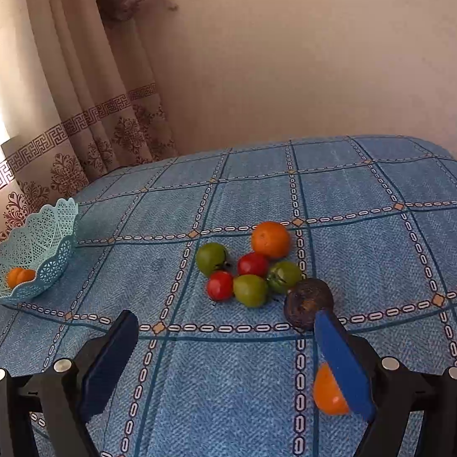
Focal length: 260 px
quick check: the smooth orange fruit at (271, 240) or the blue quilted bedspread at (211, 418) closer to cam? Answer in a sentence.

I'd say the blue quilted bedspread.

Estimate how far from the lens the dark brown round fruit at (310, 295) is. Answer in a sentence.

It's 18.5 cm away.

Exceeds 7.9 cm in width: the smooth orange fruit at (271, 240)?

No

